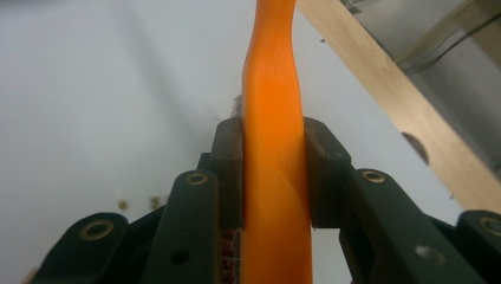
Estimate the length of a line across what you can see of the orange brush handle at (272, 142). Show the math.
Real size ≈ 2.1 cm
Opposite edges: (245, 142), (304, 142)
Size in the image = 304 - 245 = 59 px
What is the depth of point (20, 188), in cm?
15.2
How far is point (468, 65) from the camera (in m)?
1.089
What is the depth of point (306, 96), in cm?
24.1
